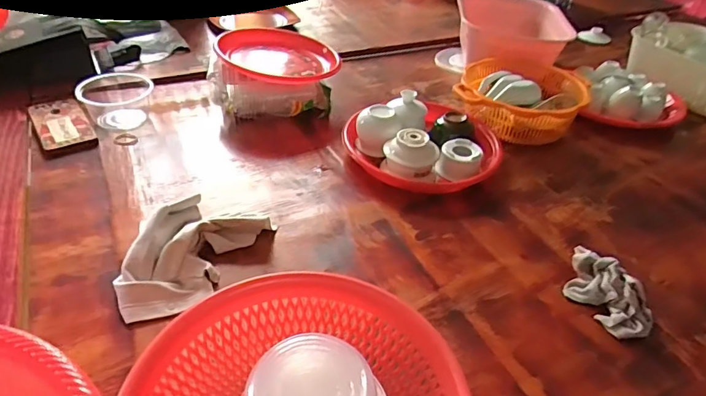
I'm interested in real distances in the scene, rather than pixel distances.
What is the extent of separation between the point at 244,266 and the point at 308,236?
0.301 ft

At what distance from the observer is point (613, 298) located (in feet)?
1.803

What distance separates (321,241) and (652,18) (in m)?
0.872

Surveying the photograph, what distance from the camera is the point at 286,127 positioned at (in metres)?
0.848

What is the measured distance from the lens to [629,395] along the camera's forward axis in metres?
0.486

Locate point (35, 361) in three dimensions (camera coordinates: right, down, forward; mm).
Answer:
(-225, 116, 341)

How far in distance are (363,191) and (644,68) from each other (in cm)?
71.3

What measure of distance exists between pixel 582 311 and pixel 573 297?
0.018m

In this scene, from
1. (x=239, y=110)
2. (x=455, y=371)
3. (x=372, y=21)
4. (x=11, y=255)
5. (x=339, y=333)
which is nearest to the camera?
(x=455, y=371)

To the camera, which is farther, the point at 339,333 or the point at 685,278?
the point at 685,278

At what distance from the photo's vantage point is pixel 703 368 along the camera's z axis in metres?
0.512

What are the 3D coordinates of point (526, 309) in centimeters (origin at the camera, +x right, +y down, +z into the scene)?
(20.4, 13.2, 56.7)

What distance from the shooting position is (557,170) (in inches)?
31.19

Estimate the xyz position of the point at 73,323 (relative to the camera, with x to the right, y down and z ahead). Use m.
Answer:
(-0.294, 0.132, 0.505)

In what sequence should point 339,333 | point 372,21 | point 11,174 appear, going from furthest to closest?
1. point 372,21
2. point 11,174
3. point 339,333

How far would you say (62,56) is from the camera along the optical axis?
3.002 feet

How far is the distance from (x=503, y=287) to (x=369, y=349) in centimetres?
20.1

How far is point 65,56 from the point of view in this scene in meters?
0.918

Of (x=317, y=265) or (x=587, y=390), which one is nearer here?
(x=587, y=390)

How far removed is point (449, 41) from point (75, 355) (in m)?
0.993

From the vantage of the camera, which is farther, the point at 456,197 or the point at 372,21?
the point at 372,21

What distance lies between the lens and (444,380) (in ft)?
1.290

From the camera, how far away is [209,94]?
924mm
